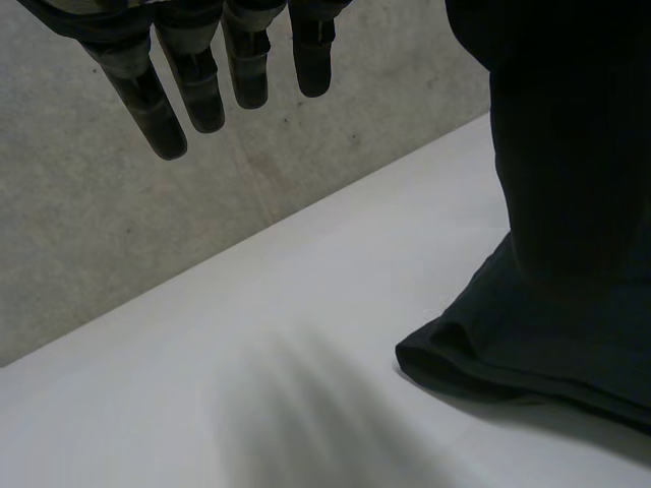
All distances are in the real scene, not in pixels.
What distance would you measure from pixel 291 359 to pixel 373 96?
573mm

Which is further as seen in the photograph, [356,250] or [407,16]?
[407,16]

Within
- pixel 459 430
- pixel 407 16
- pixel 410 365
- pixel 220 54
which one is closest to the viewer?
pixel 459 430

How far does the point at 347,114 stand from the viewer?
73.2 centimetres

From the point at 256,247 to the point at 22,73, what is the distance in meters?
0.386

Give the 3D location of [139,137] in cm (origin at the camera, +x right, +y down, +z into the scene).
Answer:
(-28.1, -16.5, 59.7)

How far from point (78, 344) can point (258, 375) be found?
1.185 ft

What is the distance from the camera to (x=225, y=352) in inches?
15.10

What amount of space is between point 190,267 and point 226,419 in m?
0.412

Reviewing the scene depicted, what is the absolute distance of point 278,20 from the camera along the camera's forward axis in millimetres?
646

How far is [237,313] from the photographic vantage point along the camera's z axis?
44.7cm

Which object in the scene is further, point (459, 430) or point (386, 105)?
point (386, 105)

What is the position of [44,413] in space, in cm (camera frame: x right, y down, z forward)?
(-29.1, 17.1, 40.8)

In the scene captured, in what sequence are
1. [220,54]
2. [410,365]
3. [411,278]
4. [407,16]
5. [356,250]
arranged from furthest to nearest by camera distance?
[407,16] > [220,54] > [356,250] > [411,278] > [410,365]

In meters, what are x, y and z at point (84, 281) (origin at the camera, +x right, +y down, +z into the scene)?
(-0.368, 0.051, 0.604)

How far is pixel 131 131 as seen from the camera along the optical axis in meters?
0.591

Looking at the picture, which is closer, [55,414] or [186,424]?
[186,424]

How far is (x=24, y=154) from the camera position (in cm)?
54.1

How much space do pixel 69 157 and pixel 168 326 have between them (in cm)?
29.4

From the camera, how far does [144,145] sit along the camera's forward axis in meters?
0.602

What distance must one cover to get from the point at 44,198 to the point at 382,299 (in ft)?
1.666

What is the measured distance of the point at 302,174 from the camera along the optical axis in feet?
2.359

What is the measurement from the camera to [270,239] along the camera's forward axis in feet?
2.100
